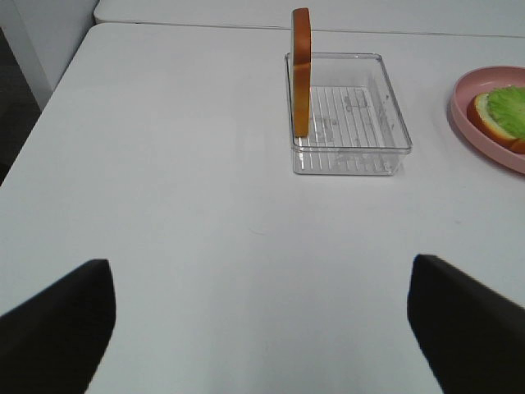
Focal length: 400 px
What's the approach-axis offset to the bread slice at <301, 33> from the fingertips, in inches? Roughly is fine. 15 inches
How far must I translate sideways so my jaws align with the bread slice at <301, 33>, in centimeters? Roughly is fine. Right: 5 centimeters
